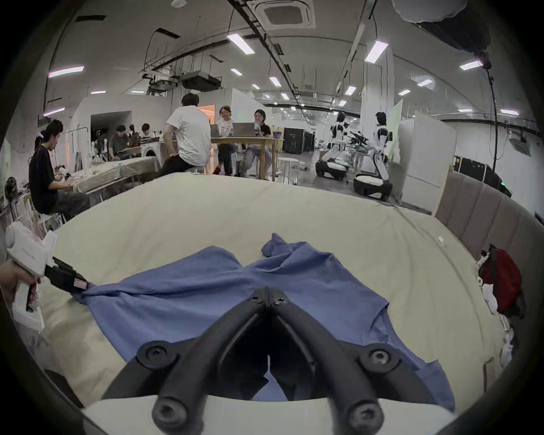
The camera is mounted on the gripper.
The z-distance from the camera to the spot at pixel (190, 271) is 0.29 meters.
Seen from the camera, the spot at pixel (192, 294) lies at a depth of 0.25 meters.
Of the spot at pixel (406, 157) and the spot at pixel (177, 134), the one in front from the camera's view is the spot at pixel (177, 134).
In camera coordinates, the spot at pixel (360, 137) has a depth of 2.13 meters.
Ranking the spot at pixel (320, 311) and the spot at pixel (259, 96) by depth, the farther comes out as the spot at pixel (259, 96).
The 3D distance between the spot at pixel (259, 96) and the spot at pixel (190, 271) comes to 8.83 meters.
